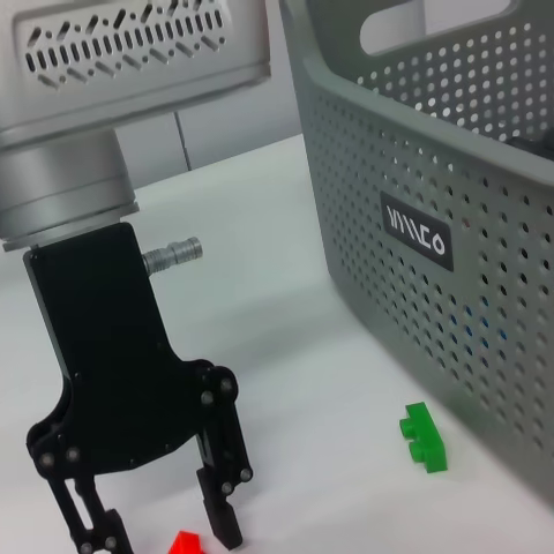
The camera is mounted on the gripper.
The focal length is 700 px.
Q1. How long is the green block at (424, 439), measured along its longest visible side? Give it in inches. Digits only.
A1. 1.3

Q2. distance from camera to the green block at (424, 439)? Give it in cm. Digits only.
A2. 32.3

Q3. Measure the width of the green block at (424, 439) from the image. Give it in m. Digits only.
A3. 0.015

